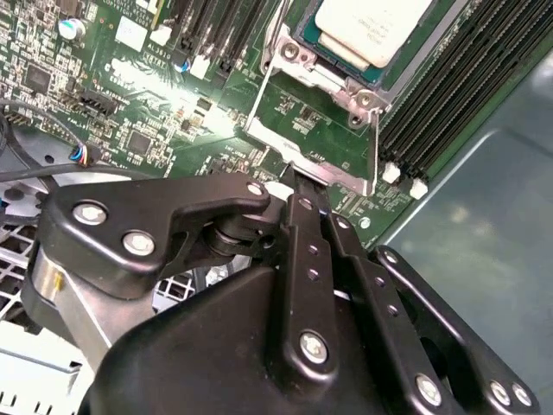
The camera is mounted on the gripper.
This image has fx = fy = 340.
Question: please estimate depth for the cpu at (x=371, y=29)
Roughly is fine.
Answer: about 16 cm

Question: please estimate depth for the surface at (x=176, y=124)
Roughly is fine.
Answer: about 19 cm

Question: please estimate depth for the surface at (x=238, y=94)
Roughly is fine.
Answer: about 18 cm

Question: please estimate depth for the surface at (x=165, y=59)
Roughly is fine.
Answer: about 17 cm

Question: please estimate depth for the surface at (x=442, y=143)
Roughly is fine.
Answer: about 19 cm

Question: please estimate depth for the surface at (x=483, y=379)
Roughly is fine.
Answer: about 8 cm

